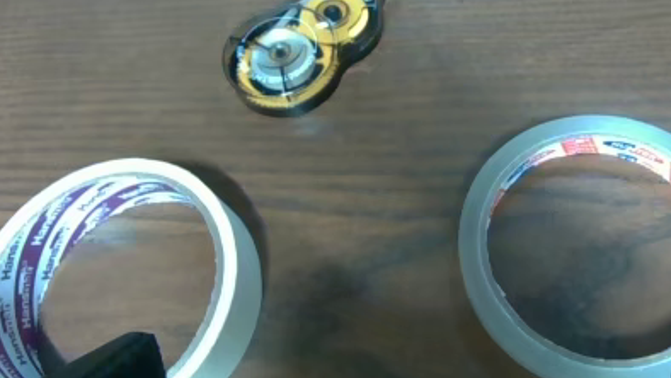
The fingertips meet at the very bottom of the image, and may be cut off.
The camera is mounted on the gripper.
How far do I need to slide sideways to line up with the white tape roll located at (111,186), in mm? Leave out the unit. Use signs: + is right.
-109

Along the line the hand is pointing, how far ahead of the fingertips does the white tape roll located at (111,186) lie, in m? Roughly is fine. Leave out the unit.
0.10

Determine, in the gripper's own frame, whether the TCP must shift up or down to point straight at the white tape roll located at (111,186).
down

